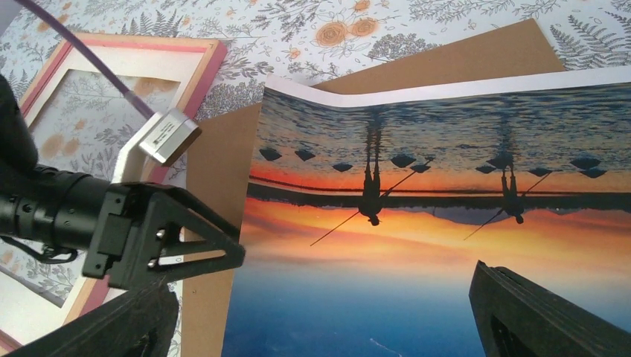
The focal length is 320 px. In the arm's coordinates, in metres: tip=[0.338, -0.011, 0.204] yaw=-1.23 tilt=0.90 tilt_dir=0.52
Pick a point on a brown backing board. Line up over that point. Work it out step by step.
Brown backing board: pixel (507, 52)
Going straight down, the gripper lands at: (378, 317)
Offset right in the picture ≈ 0.147 m
Offset up in the picture ≈ 0.245 m
Picture right, in the arm's axes = (cos(yaw), sin(yaw)) = (cos(-1.23), sin(-1.23)) = (0.334, -0.942)
Picture up, in the arm's axes = (-sin(yaw), cos(yaw)) = (0.942, 0.334)
Move = offset right × picture right + offset up × picture up = 0.147 × (0.334, -0.942) + 0.245 × (0.942, 0.334) = (0.280, -0.057) m
Target = tip + move = (0.338, -0.011) + (0.280, -0.057) = (0.618, -0.068) m
Length of the move = √(0.280² + (-0.057)²) = 0.286 m
Already lined up (within 0.02 m)? 0.286 ≥ 0.02, so no
